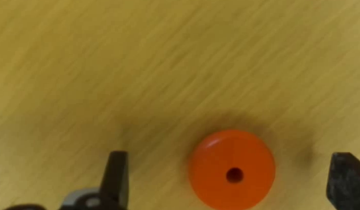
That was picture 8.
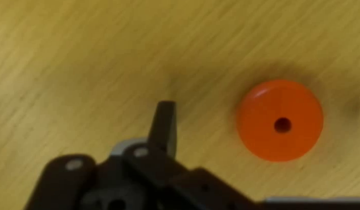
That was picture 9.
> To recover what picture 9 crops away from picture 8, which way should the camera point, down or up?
up
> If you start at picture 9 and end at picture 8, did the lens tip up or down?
up
